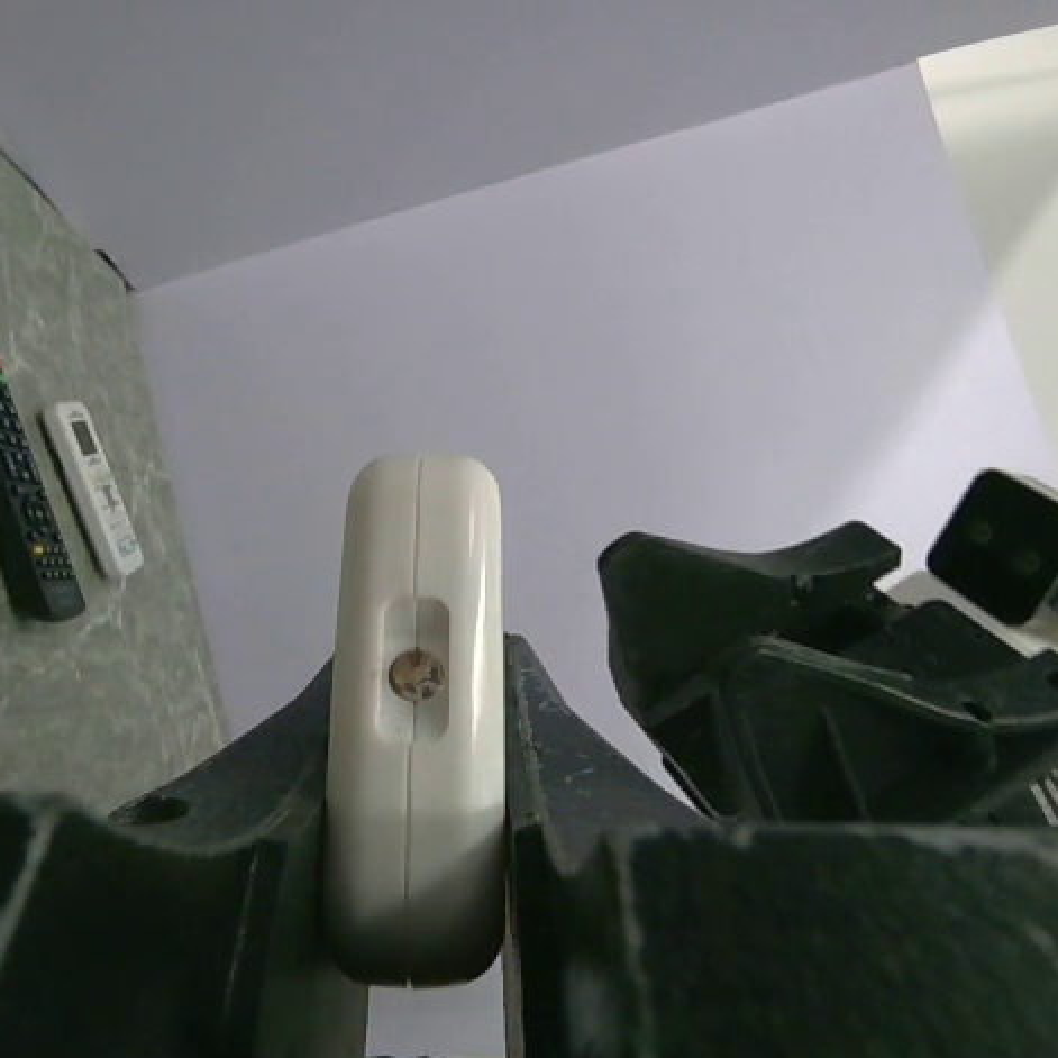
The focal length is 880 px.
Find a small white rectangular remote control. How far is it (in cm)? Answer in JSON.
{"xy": [68, 425], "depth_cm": 61.9}
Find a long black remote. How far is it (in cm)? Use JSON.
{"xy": [32, 555], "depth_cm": 51.1}
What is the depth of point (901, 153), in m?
0.925
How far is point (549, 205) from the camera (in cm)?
93.3
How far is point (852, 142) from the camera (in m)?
0.927
